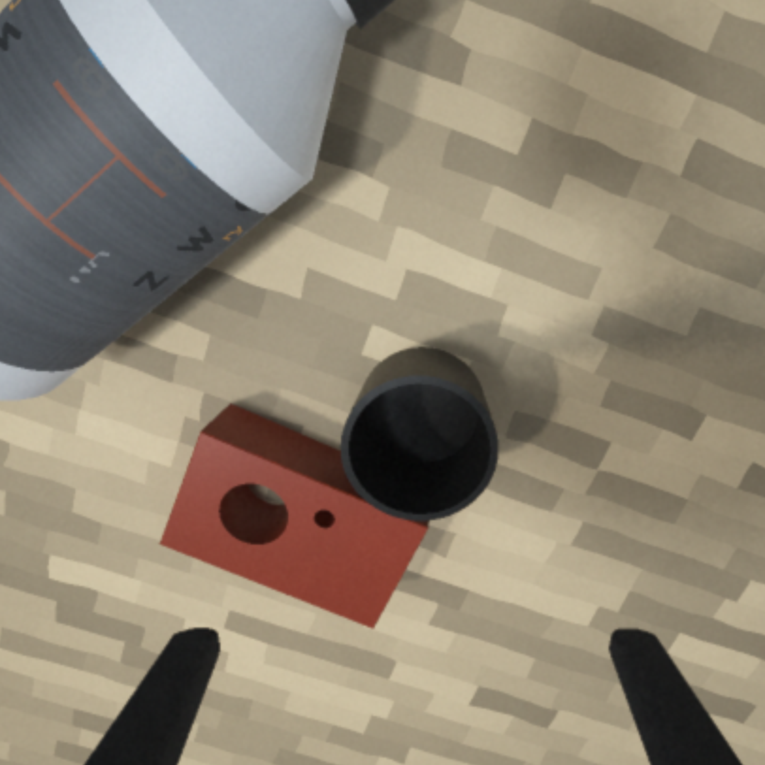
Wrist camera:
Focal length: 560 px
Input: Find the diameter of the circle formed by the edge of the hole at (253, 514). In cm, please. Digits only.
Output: 2.4
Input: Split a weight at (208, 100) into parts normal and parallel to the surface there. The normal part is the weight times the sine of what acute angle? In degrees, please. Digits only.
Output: 64
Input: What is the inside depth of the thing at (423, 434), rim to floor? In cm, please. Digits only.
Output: 3.8
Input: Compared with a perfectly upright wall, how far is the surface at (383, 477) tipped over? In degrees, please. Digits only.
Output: 1
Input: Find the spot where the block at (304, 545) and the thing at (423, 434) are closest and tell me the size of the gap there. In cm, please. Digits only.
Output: 0.5
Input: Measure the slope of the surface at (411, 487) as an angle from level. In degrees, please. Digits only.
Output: 89
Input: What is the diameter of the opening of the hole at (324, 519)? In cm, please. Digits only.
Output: 0.7
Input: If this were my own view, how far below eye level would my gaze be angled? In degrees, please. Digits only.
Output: 72
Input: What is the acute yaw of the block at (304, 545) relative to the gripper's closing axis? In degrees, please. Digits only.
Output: 25
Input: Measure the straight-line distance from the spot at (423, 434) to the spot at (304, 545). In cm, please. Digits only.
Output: 5.8
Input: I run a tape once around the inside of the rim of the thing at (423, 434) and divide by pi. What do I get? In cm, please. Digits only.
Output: 4.4
